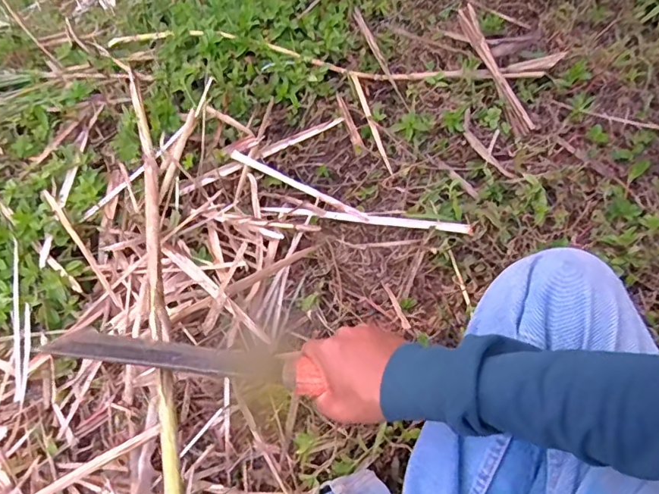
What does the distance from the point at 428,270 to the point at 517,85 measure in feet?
1.21

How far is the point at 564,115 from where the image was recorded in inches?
31.61

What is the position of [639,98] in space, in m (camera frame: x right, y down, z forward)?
(0.506, -0.243, 0.841)

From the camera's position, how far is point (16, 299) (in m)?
0.66

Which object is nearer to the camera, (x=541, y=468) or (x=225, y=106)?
(x=541, y=468)

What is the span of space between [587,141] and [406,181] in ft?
0.93

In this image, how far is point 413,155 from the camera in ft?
2.53

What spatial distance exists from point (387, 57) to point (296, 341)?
54.7 centimetres

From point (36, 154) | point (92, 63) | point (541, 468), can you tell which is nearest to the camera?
point (541, 468)

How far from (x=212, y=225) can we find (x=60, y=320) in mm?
232

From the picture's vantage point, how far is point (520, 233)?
0.70m

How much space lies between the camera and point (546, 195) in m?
0.71

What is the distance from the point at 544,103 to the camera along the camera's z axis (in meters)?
0.82

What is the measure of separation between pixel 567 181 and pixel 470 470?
46.0 cm

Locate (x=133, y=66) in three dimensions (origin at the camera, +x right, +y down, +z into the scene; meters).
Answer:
(-0.363, -0.336, 0.937)

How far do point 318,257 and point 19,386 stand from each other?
1.308 feet

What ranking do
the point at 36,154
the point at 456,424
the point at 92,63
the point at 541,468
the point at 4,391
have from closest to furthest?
the point at 456,424, the point at 541,468, the point at 4,391, the point at 36,154, the point at 92,63

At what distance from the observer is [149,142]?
0.78 meters

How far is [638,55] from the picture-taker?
0.84m

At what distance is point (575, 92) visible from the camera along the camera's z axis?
2.734 ft

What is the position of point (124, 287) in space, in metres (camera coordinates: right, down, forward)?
(-0.266, 0.053, 0.655)

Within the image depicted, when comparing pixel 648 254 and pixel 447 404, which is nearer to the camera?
pixel 447 404

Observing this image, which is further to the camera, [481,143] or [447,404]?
[481,143]
